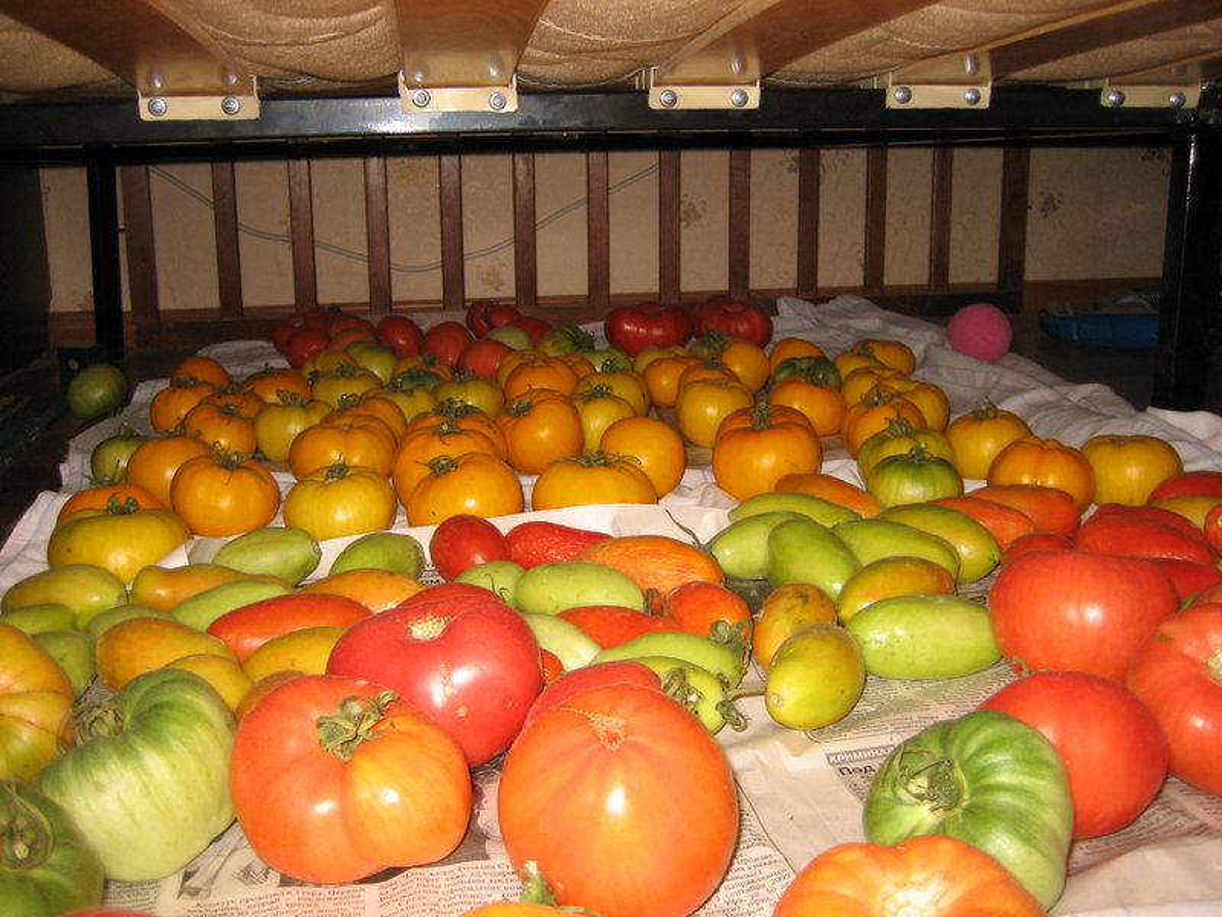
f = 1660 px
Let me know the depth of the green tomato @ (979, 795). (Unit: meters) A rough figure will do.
0.65 m
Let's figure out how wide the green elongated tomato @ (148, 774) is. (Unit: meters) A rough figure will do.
0.09 m
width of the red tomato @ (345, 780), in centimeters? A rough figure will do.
10 cm
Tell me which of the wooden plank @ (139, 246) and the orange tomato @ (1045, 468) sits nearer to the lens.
the orange tomato
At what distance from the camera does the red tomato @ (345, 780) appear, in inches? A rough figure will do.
25 in
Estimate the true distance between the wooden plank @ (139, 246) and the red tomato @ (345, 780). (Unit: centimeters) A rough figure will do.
145 cm
